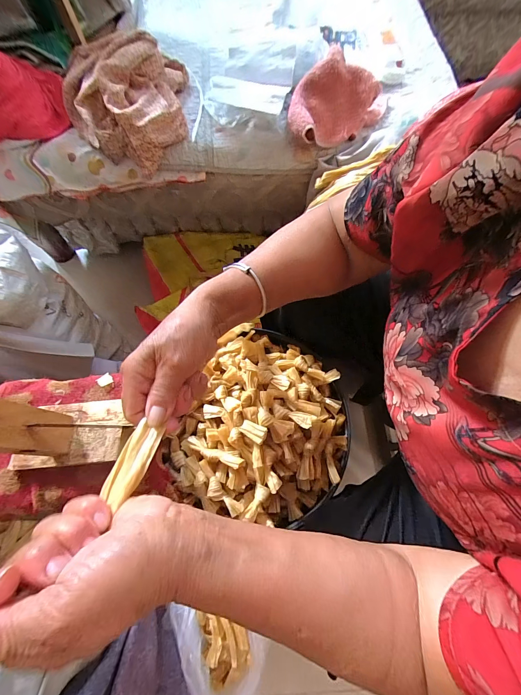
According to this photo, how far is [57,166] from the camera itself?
56.8 centimetres

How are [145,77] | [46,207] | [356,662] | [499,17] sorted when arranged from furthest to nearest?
1. [499,17]
2. [46,207]
3. [145,77]
4. [356,662]

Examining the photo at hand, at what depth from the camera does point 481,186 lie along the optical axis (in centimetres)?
16.1

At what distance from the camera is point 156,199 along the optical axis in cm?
63.8

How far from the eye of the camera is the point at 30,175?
0.575 metres

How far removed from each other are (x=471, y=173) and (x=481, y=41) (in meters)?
1.637

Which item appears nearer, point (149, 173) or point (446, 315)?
point (446, 315)

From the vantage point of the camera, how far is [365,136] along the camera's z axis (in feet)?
1.822

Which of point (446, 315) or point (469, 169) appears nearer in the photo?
point (469, 169)

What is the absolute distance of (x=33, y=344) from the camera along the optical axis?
0.575 meters

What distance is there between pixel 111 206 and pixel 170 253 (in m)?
0.239

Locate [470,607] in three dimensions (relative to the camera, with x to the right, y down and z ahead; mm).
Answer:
(134, 166, 182)

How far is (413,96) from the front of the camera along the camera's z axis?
1.990ft

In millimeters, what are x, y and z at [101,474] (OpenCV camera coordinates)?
(-194, 155, 348)

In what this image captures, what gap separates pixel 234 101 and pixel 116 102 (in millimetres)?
216

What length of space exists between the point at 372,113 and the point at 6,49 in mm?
719

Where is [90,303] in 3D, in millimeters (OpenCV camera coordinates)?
(-629, -163, 1051)

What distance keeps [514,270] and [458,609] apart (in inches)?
8.70

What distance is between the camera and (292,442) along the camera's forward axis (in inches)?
15.96

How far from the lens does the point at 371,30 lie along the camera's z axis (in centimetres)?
68.6

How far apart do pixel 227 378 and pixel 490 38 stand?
1717 millimetres

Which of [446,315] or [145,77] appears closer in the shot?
[446,315]

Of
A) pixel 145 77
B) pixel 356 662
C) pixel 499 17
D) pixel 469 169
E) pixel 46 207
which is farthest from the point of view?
pixel 499 17
